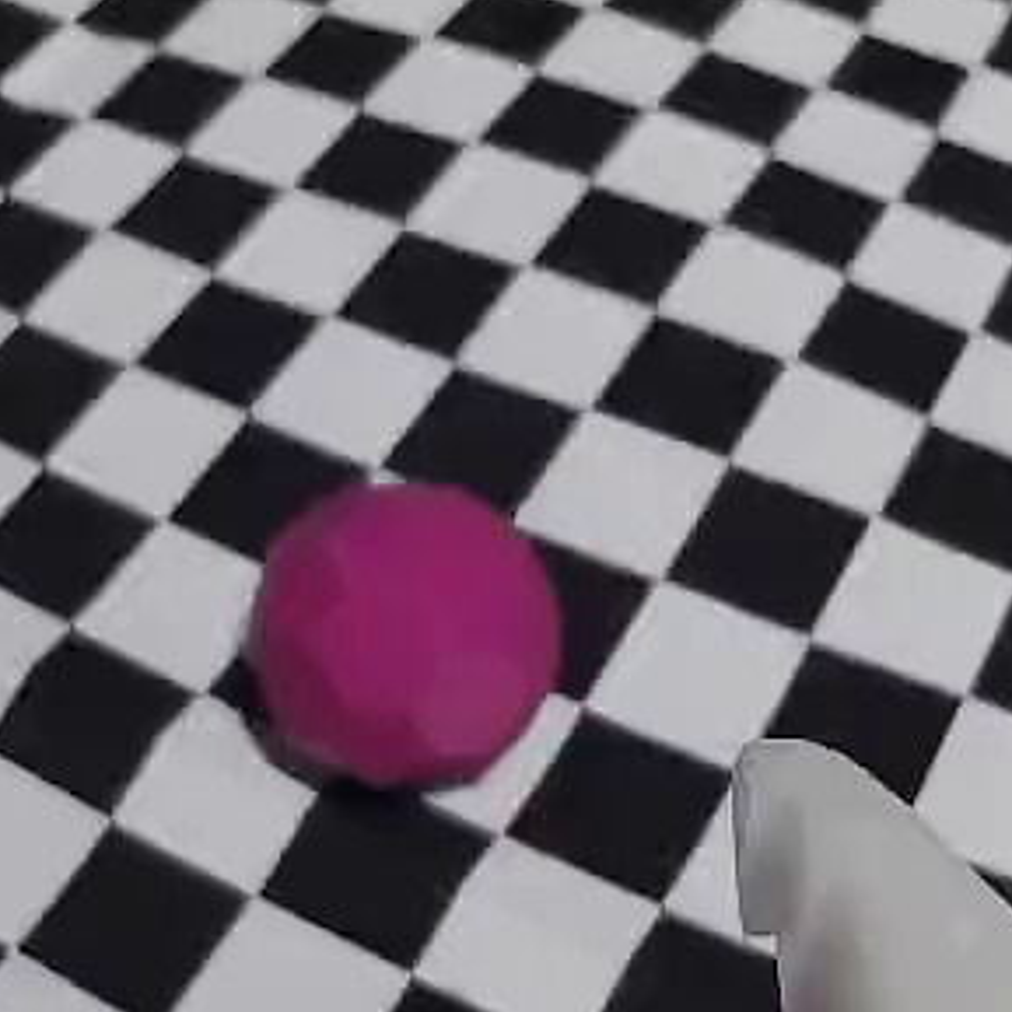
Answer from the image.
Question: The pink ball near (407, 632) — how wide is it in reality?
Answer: It measures about 34 millimeters.

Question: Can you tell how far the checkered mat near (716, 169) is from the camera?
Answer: That's 287 millimeters.

